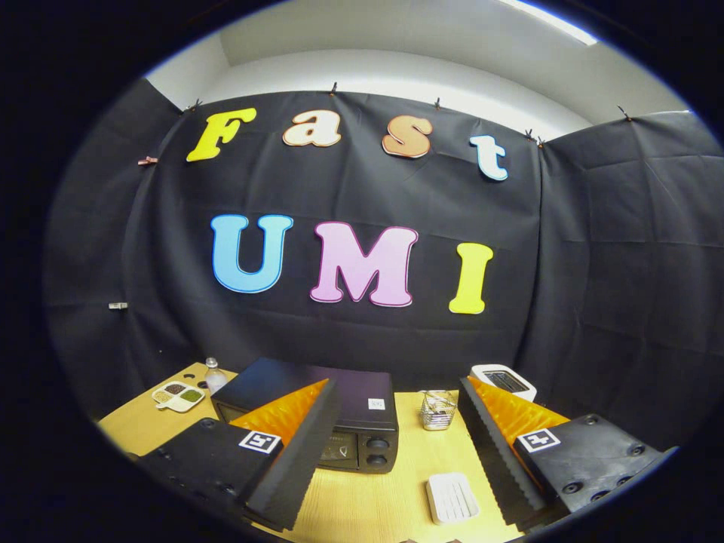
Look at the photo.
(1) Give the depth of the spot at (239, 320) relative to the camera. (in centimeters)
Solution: Looks like 82 centimeters.
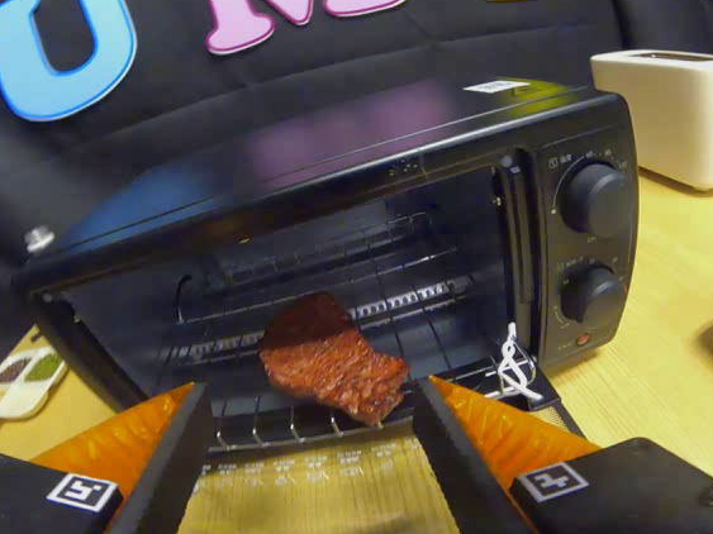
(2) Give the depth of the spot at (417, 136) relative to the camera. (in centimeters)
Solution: Looks like 17 centimeters.
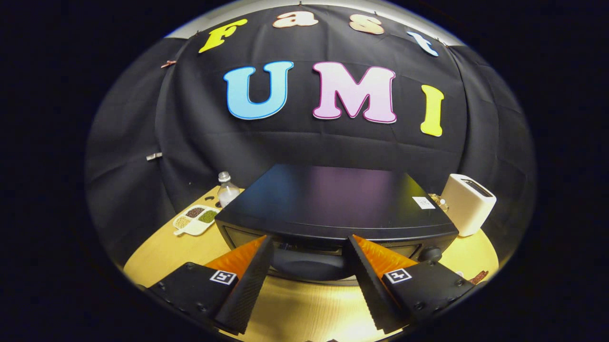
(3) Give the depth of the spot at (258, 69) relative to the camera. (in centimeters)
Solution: Looks like 50 centimeters.
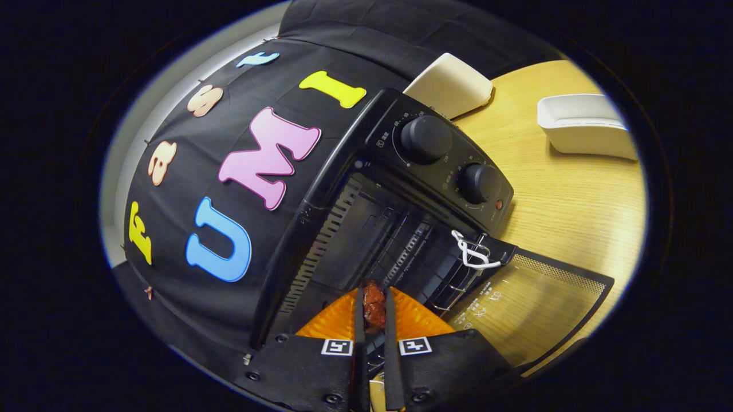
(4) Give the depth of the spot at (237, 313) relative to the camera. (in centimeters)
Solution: Looks like 52 centimeters.
